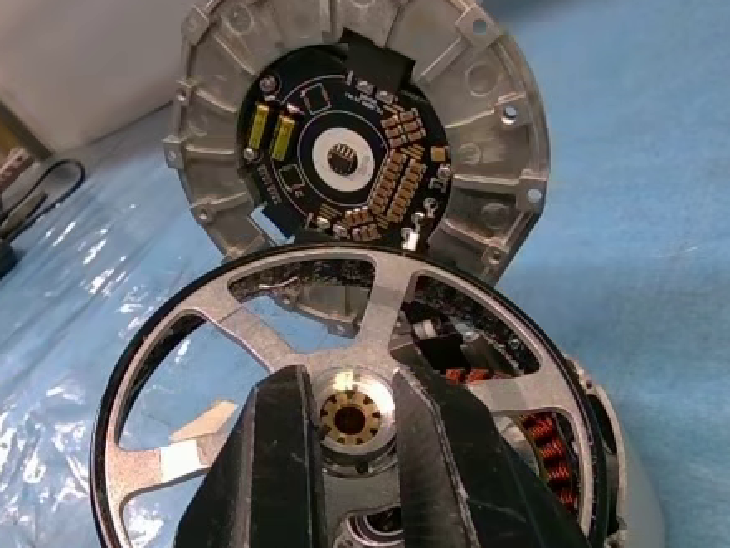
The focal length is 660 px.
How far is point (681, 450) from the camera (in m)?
0.136
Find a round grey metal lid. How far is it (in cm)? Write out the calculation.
Pixel: (450, 190)
Opposite edges: (176, 87), (544, 120)
Span in the image = √((544 - 176)² + (120 - 87)²) = 369 px
Physical span ≈ 8.4 cm
Distance = focal length × physical span / span in the image = 660 × 8.4 / 369 = 15.0 cm
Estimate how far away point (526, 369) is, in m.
0.116
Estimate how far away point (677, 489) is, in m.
0.132
